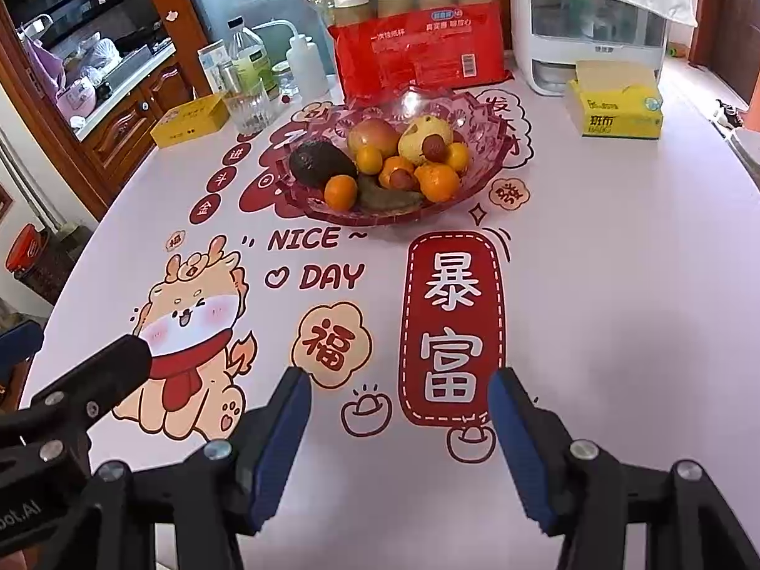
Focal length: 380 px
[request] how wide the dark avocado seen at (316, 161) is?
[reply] 2.5in
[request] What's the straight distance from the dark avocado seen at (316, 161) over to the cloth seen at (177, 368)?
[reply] 11.0in
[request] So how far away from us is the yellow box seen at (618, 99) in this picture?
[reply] 17.3in
